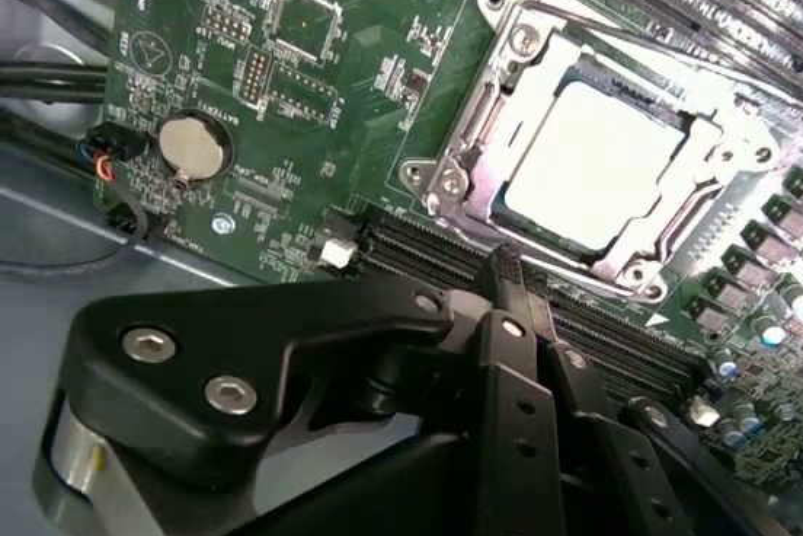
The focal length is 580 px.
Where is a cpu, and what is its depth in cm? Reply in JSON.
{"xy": [605, 165], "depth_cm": 17.4}
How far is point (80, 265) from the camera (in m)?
0.173
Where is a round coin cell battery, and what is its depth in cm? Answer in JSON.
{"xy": [192, 146], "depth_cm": 17.9}
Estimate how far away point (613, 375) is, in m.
0.225
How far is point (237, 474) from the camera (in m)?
0.072
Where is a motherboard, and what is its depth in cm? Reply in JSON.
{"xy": [314, 112], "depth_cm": 17.8}
